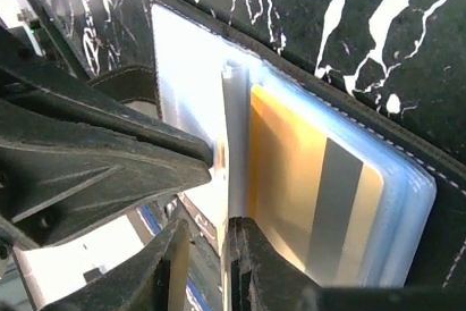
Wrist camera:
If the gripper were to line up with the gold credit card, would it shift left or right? Right
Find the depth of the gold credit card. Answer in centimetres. 13 centimeters
